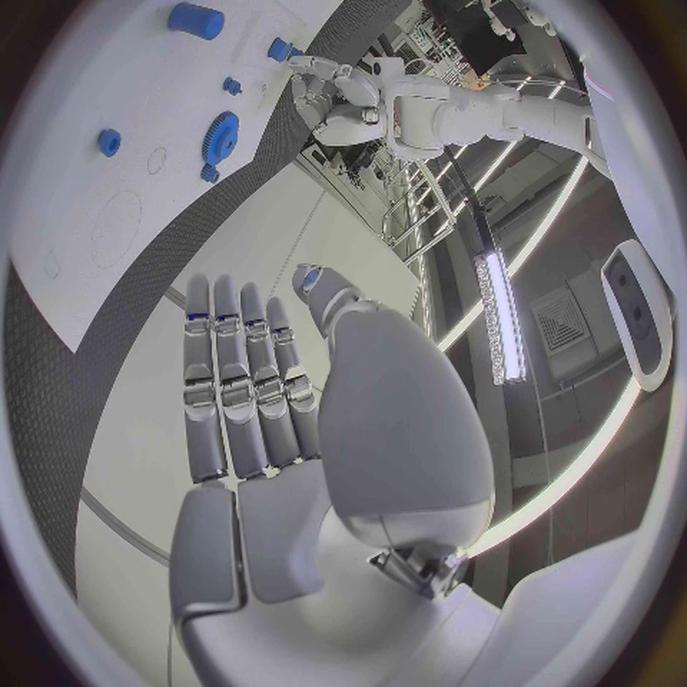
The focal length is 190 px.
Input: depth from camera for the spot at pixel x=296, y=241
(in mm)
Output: 1360
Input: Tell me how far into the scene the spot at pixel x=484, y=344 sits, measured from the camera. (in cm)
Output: 226.0
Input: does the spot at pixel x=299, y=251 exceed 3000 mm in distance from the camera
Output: no
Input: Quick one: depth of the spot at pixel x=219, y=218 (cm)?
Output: 36.2
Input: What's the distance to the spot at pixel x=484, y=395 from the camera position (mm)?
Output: 2221
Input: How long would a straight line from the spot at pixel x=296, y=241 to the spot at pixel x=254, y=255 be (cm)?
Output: 33.9
